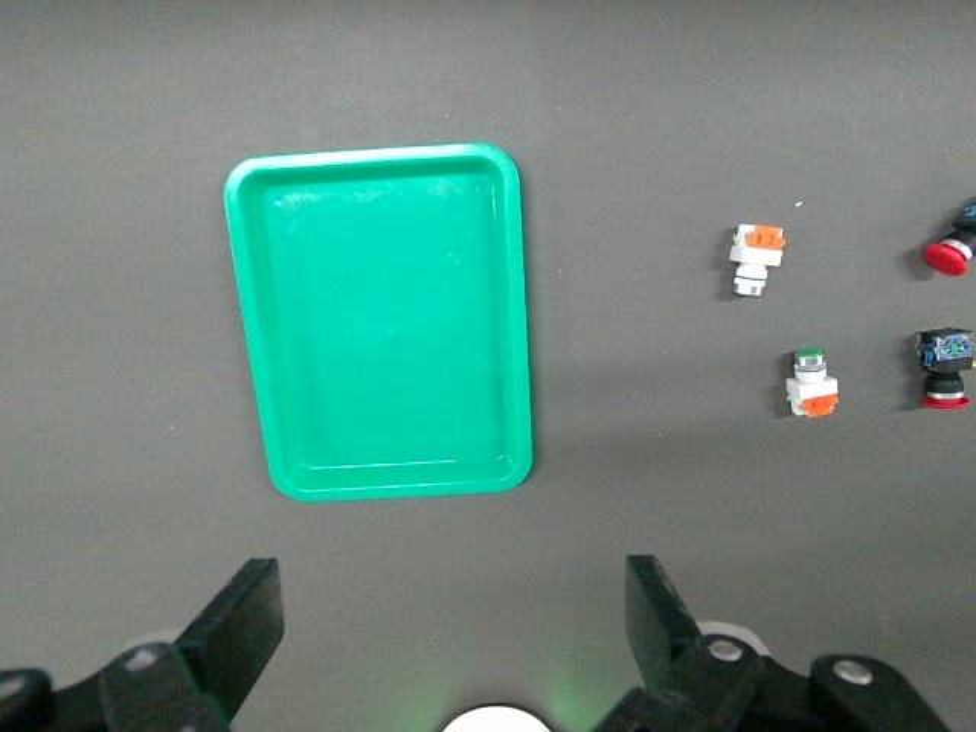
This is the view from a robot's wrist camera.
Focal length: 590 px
1. Under 29 cm from my fingertips to the green tray @ (382, 270)? Yes or no?
No.
